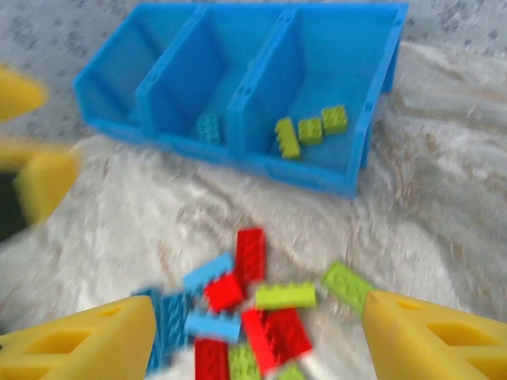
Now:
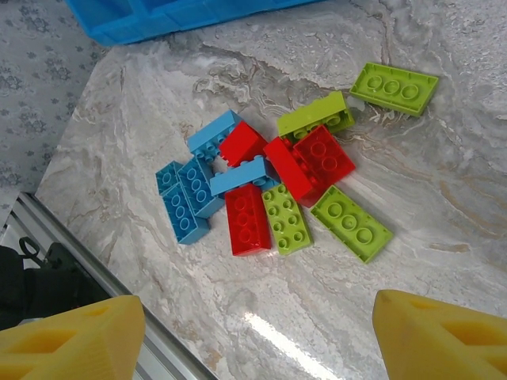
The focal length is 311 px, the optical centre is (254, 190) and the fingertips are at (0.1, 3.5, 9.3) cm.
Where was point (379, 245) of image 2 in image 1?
out of view
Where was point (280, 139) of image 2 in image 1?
[257, 311]
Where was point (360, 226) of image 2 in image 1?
out of view
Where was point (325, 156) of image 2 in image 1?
[291, 336]
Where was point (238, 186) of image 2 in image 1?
[210, 338]
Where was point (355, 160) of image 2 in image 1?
[313, 340]
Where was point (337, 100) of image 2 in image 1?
[309, 291]
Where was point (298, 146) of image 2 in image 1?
[271, 321]
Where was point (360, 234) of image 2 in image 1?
out of view
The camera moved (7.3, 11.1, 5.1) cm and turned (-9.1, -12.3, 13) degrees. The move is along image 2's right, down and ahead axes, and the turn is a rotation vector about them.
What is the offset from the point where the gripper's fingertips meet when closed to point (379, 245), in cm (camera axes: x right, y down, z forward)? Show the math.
Match in image 1: out of view, so can't triangulate
Estimated depth ≈ 23.5 cm
Right of the camera = (x − centre x) × depth / focal length = (379 − 254) × 23.5 / 311 = 9.4 cm
Down from the camera = (y − centre y) × depth / focal length = (245 − 190) × 23.5 / 311 = 4.2 cm
From the fingertips = (right, down, depth) − fingertips = (9.4, 4.2, 23.5) − (0.1, 3.5, 9.3) = (9.3, 0.7, 14.2) cm
Between the fingers? no
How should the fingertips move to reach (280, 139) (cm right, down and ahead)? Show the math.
Match in image 1: (257, 311)
Lens distortion: small
With the camera's turn undone = (257, 311) rotated by (9.1, 12.3, -13) degrees = (344, 249)
Shift in y = 249 − 139 = 110 px
Pixels from centre = 249 − 190 = 59 px
Depth = (focal length × move down − pixels from centre × move ahead) / shift = (311 × 11.1 − 59 × 5.1) / 110 = (3452.1 − 300.9) / 110 = 3151.2 / 110 = 28.6 cm
Right of the camera = (x − centre x) × depth / focal length = (280 − 254) × 28.6 / 311 = 2.4 cm
Down from the camera = (y − centre y) × depth / focal length = (139 − 190) × 28.6 / 311 = -4.7 cm
From the fingertips = (right, down, depth) − fingertips = (2.4, -4.7, 28.6) − (0.1, 3.5, 9.3) = (2.3, -8.2, 19.3) cm
Between the fingers? no
